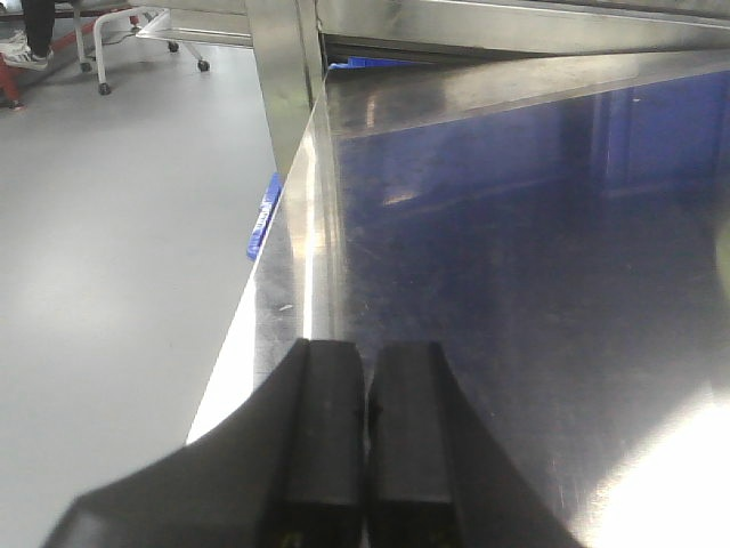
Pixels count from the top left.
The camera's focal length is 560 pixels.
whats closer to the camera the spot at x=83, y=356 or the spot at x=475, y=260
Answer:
the spot at x=475, y=260
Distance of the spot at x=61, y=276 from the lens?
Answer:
1.489 metres
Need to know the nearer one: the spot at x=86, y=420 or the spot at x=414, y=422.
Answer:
the spot at x=414, y=422
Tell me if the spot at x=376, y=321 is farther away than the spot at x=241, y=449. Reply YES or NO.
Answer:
YES
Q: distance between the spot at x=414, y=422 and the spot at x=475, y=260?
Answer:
0.231 metres
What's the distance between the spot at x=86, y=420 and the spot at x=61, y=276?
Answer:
0.392 metres
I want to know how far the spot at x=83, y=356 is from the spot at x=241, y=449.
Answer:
1.516 metres
